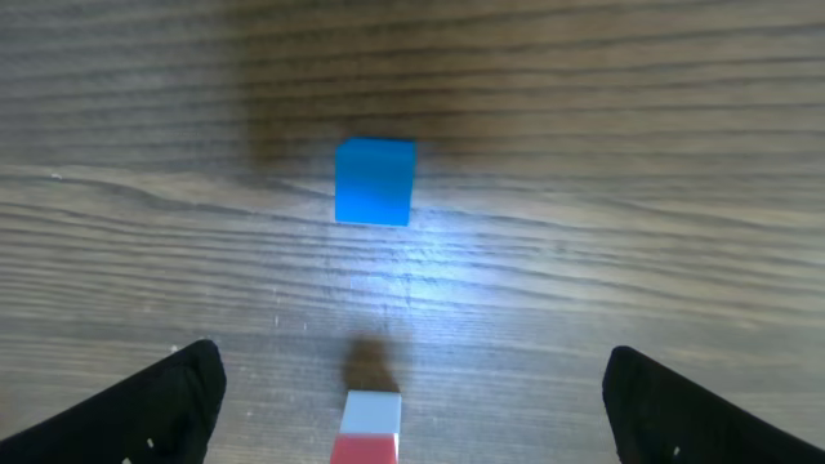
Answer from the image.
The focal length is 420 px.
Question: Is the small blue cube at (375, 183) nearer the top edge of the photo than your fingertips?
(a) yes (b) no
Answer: a

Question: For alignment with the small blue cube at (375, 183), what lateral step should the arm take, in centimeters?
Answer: 1.4 centimeters to the left

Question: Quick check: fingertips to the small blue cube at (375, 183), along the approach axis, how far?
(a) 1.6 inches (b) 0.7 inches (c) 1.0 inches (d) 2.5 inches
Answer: d

